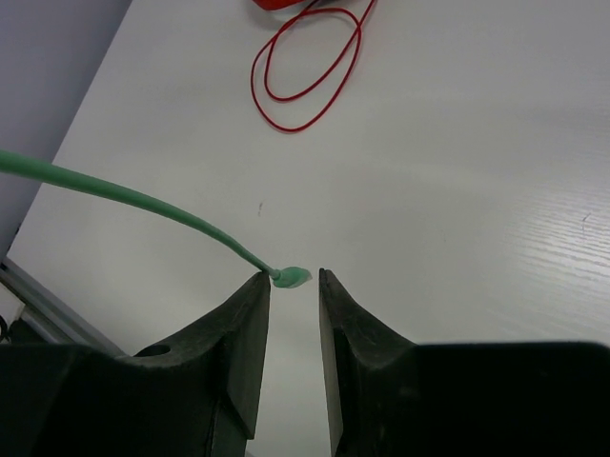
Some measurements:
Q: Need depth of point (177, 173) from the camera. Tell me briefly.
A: In this image, the depth of point (177, 173) is roughly 42.6 centimetres.
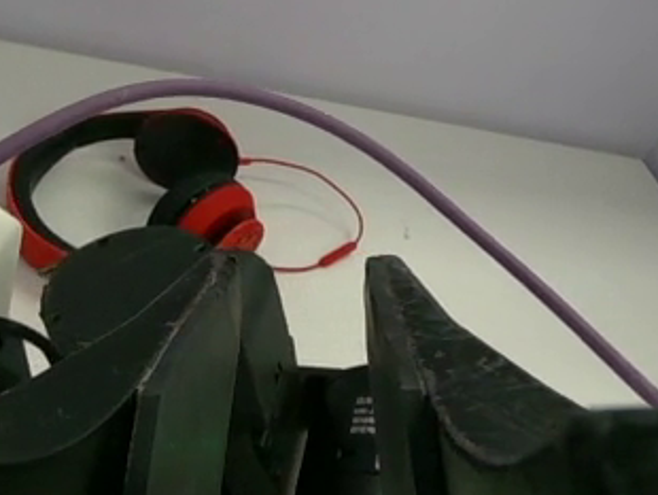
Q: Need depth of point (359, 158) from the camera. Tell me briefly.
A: In this image, the depth of point (359, 158) is roughly 84.8 centimetres.
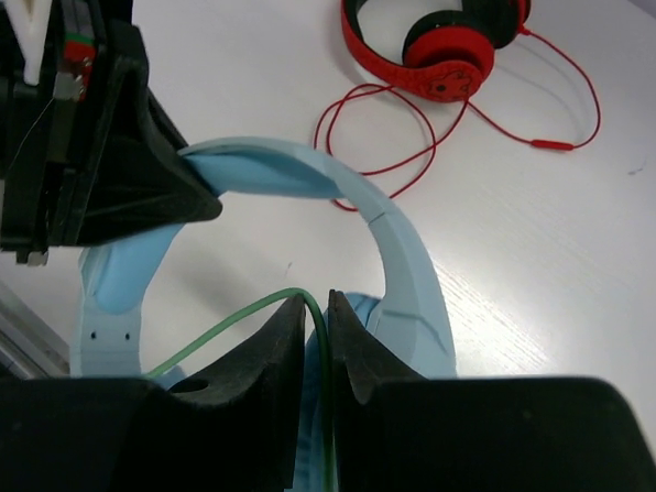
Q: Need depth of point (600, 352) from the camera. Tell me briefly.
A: In this image, the depth of point (600, 352) is roughly 41.7 centimetres.
